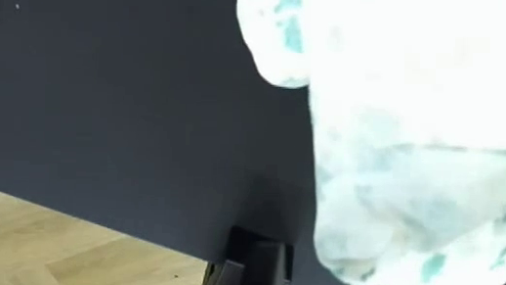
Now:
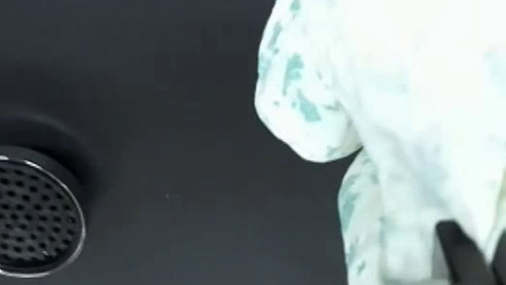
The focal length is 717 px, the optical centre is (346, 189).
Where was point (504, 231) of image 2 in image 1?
moved
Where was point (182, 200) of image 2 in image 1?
[35, 17]
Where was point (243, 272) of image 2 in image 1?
[93, 133]
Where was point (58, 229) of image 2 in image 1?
out of view
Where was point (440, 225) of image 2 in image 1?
moved
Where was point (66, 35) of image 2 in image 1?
out of view
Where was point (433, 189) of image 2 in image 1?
moved
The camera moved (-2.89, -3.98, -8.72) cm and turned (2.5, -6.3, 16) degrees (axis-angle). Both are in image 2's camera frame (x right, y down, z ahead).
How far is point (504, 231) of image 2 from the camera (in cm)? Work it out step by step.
In image 1: it moved, so can't triangulate
Depth by eye ≈ 16.1 cm
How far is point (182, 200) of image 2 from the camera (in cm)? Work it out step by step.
In image 1: (35, 17)
Lens distortion: small
With the camera's turn undone = (35, 17) rotated by (-2.5, 6.3, -16) degrees = (97, 133)
Shift in x = 97 − 182 = -85 px
Pixels from centre = 97 − 346 = -249 px
Depth = (focal length × move right − pixels from centre × move ahead) / shift = (717 × (-2.89) − (-249) × (-8.72)) / (-85) = (-2072.13 − 2171.28) / (-85) = -4243.41 / (-85) = 49.9 cm
